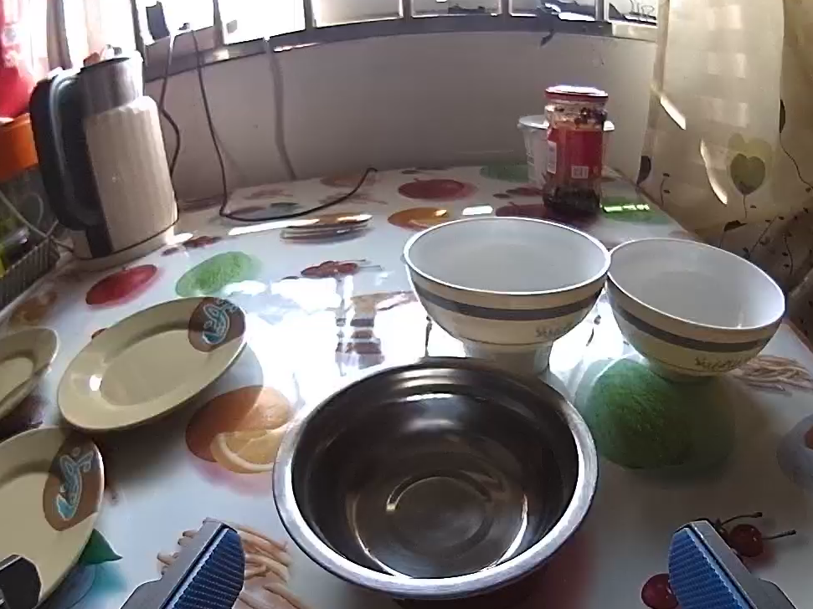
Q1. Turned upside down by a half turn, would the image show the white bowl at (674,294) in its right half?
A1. no

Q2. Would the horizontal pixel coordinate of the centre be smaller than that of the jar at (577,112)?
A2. yes

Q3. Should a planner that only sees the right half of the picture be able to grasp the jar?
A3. yes

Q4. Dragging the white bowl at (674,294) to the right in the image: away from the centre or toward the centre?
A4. away from the centre

